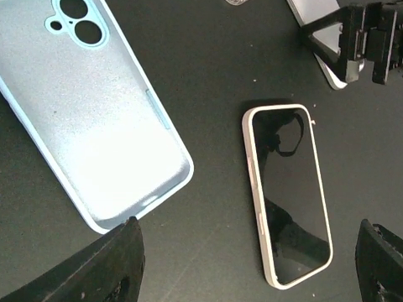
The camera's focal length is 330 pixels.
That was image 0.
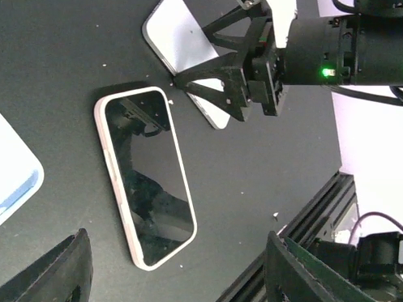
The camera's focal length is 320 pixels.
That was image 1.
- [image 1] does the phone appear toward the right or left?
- left
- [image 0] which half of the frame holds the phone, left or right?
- right
